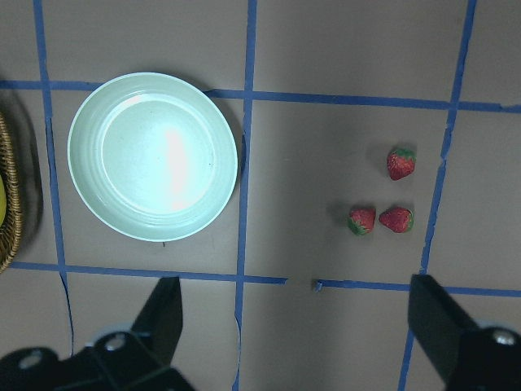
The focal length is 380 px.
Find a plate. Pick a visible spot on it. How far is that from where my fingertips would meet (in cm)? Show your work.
Where the fingertips would meet: pixel (294, 286), depth: about 15.9 cm
Plate: pixel (152, 151), depth: about 45.4 cm
Forward = object depth - fingertip depth = 45.4 - 15.9 = 29.5 cm
Right of the fingertips: about -14.7 cm
Down from the fingertips: about -8.9 cm
Straight-line distance = sqrt(forward^2 + right^2 + down^2) = sqrt(29.5^2 + (-14.7)^2 + (-8.9)^2) = 34.1 cm
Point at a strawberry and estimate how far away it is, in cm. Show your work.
Pixel: (400, 159)
Edges: (401, 148), (401, 177)
Span in the image = 177 - 148 = 29 px
True span: about 3.3 cm
Distance = focal length * true span / span in the image = 380 * 3.3 / 29 = 43.2 cm
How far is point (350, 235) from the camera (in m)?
0.484
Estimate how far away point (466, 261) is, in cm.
49.1
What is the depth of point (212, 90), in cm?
43.8
